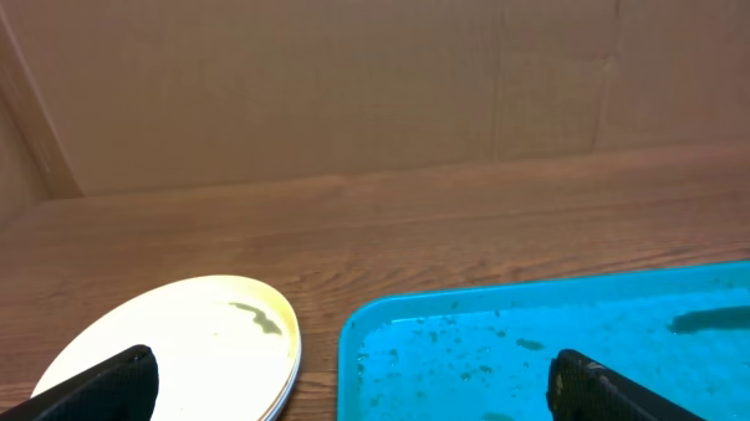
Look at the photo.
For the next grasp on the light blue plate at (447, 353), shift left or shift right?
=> right
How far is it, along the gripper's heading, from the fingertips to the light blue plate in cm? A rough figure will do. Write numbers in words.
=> sixteen centimetres
